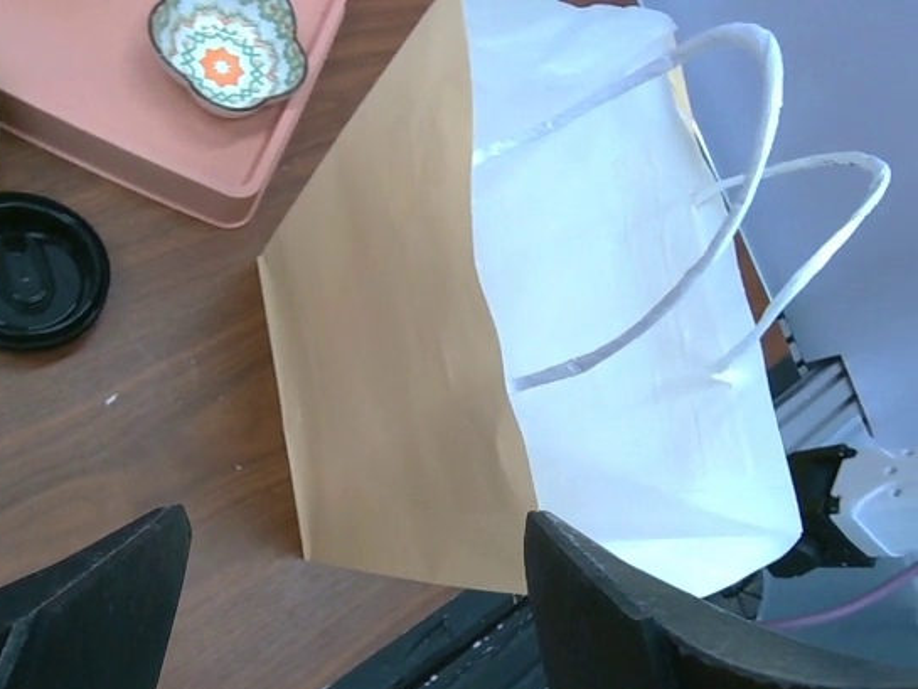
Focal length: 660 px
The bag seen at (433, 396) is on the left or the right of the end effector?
right
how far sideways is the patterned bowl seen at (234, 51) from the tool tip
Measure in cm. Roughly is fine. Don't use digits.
left: nine centimetres
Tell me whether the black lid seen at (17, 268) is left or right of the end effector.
left
